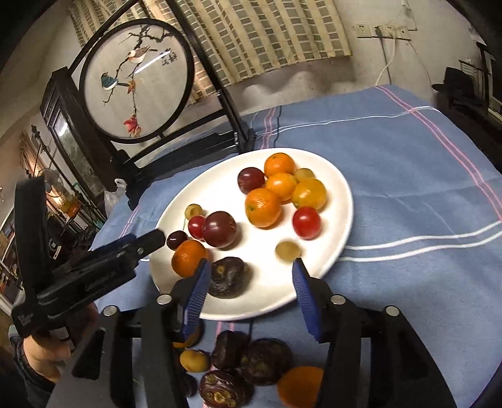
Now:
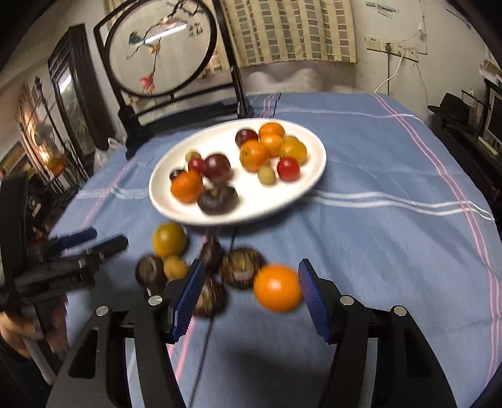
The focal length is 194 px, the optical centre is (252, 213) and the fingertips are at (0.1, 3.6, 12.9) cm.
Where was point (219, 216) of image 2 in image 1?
[230, 301]
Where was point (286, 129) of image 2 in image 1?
[295, 159]
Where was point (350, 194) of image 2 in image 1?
[386, 244]
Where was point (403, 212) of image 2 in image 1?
[447, 254]
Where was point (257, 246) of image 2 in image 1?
[280, 333]
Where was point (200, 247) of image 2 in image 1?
[215, 338]
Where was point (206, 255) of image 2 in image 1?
[222, 352]
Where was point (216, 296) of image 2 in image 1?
[237, 395]
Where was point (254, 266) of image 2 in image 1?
[277, 368]
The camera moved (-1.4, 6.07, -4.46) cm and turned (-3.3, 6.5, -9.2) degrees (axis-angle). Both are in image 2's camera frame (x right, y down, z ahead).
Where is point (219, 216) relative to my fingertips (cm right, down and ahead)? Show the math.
Match in image 1: (230, 301)
Lens distortion: small
With the camera's turn undone = (230, 301) rotated by (3.3, -6.5, 9.2) degrees = (195, 283)
Disparity in y = 283 - 216 = 67 px
Pixels from centre = 283 - 213 = 70 px
Depth = (focal length × move down - pixels from centre × move ahead) / disparity = (194 × 6.07 - 70 × (-4.46)) / 67 = (1177.58 - (-312.2)) / 67 = 1489.78 / 67 = 22.2 cm
Right of the camera = (x - centre x) × depth / focal length = (219 - 252) × 22.2 / 194 = -3.8 cm
Down from the camera = (y - centre y) × depth / focal length = (216 - 213) × 22.2 / 194 = 0.3 cm
Offset = (right, down, depth) - fingertips = (-3.8, 0.3, 22.2) - (0.1, 3.6, 12.9) = (-3.9, -3.3, 9.3) cm
Would closing now pinch that exact spot? no
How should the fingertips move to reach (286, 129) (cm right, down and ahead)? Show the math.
Match in image 1: (295, 159)
Lens distortion: too large to triangulate
Depth ≈ 30.5 cm
Right of the camera ≈ 5.8 cm
Down from the camera ≈ -14.4 cm
Offset = (right, down, depth) - fingertips = (5.8, -14.4, 30.5) - (0.1, 3.6, 12.9) = (5.7, -18.0, 17.6) cm
Would closing now pinch that exact spot? no
